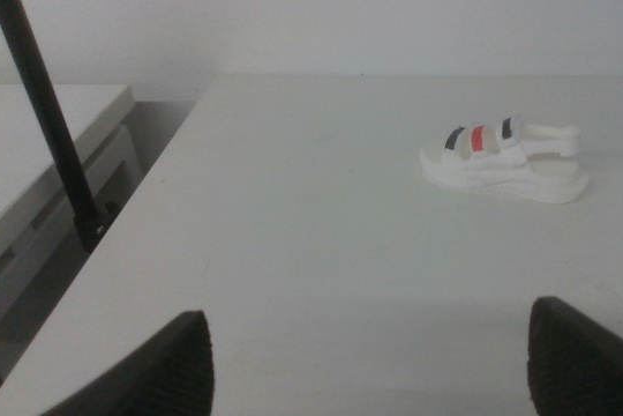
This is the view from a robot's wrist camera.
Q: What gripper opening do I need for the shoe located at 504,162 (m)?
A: That'd be about 0.06 meters.
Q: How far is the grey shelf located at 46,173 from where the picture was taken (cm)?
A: I'd say 44 centimeters.
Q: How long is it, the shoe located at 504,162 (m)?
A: 0.11 meters or so.
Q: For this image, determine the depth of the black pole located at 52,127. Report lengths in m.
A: Estimated at 0.41 meters.
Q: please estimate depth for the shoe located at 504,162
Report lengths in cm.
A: Looks like 41 centimeters.
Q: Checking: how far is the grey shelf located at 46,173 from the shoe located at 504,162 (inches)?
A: Best guess: 15 inches.
